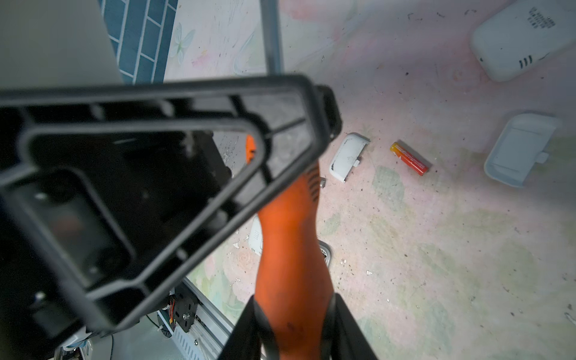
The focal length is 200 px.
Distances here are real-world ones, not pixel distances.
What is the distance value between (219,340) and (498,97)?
50.1 cm

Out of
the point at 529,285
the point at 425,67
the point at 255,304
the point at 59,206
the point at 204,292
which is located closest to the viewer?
the point at 59,206

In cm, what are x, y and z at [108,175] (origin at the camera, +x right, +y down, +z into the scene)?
(-5.3, -0.4, 5.8)

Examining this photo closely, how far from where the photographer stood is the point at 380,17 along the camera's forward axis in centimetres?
25.1

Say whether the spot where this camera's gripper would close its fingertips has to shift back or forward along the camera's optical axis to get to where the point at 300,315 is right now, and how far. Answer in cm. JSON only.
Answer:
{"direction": "back", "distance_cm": 2.8}

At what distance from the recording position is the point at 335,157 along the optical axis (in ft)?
0.85

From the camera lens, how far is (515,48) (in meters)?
0.17

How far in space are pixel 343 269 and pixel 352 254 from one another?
2.2cm

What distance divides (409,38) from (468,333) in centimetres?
29.0

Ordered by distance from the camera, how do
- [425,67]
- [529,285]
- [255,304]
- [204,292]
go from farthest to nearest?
[204,292]
[425,67]
[529,285]
[255,304]

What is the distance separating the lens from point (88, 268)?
0.06m

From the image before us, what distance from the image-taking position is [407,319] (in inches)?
8.45

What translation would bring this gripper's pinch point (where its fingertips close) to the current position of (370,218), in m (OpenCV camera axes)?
(0.093, -0.017, 0.147)

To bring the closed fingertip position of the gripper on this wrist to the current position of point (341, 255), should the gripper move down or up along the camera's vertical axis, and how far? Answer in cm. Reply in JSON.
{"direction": "down", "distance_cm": 2.8}

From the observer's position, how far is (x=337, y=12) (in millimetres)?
284

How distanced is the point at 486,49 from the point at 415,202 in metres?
0.14

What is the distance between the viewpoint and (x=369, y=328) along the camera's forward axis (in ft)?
0.77

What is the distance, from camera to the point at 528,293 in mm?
169

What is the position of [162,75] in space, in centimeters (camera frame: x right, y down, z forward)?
(-39.1, -31.8, 60.7)

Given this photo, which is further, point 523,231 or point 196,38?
point 196,38

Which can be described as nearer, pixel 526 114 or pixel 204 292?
pixel 526 114

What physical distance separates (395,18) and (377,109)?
0.10 meters

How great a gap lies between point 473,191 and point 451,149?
0.04 meters

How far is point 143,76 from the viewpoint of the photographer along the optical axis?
0.58 m

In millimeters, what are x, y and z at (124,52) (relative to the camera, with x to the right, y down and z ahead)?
(-444, -335, 534)

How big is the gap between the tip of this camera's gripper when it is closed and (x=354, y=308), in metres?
0.19
